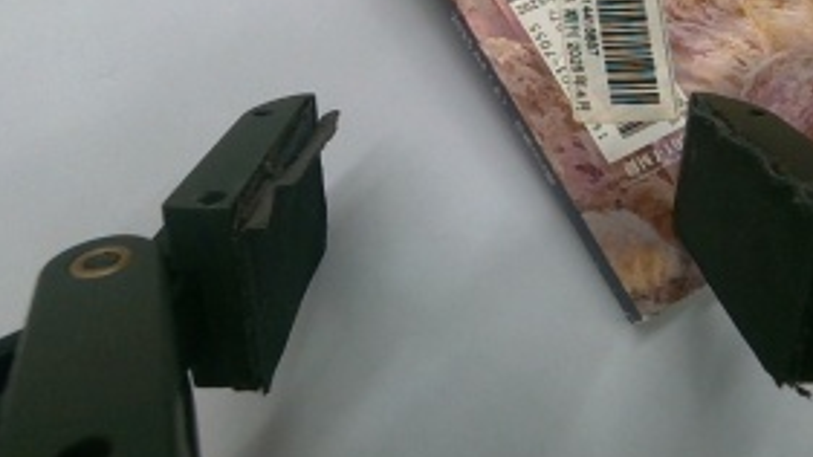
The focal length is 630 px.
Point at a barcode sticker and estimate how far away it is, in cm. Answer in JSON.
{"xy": [617, 21], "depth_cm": 10.8}
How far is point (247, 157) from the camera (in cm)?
7.5
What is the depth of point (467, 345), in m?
0.101
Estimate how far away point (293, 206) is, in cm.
8.1
